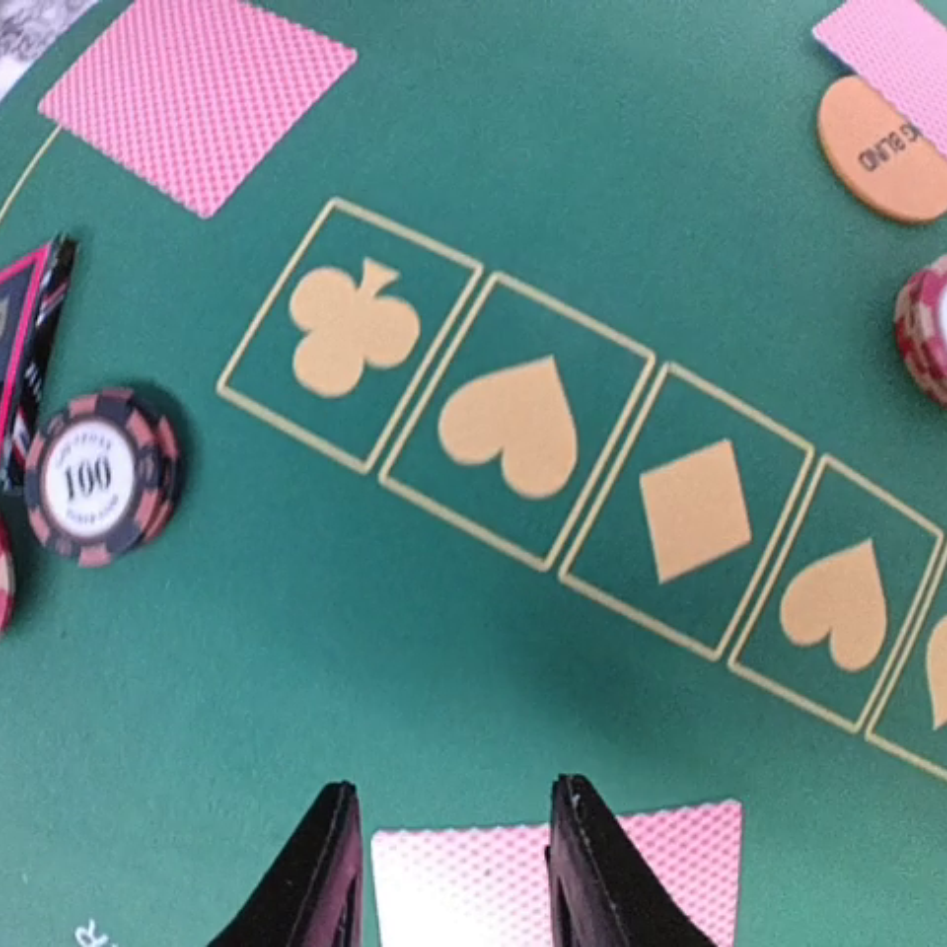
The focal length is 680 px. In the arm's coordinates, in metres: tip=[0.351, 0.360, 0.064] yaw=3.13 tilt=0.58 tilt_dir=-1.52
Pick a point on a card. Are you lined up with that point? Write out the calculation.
Card: at (687, 517)
Going straight down, the gripper lands at: (465, 729)
Error right in the image ≈ 0.051 m
Error up in the image ≈ 0.047 m
Image right, in the arm's axes = (cos(yaw), sin(yaw)) = (cos(3.13), sin(3.13)) = (-1.000, 0.012)
Image up, in the arm's axes = (-sin(yaw), cos(yaw)) = (-0.012, -1.000)
Move = error right × image right + error up × image up = 0.051 × (-1.000, 0.012) + 0.047 × (-0.012, -1.000) = (-0.052, -0.046) m
Target = tip + move = (0.351, 0.360) + (-0.052, -0.046) = (0.299, 0.314) m
Distance to move = √((-0.052)² + (-0.046)²) = 0.069 m
Lined up (within 0.02 m)? 0.069 ≥ 0.02, so no
